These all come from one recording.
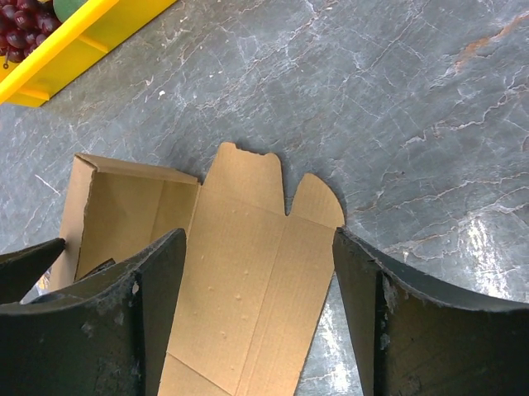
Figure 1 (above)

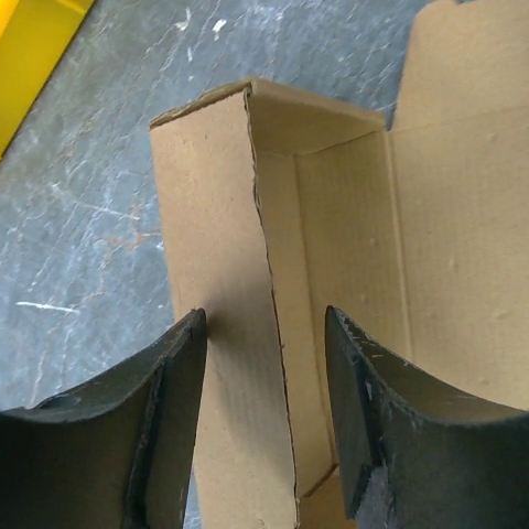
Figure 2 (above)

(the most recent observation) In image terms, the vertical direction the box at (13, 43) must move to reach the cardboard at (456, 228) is down.
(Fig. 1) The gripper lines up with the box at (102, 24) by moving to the left.
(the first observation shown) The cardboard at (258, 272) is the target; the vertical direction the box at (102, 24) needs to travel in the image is down.
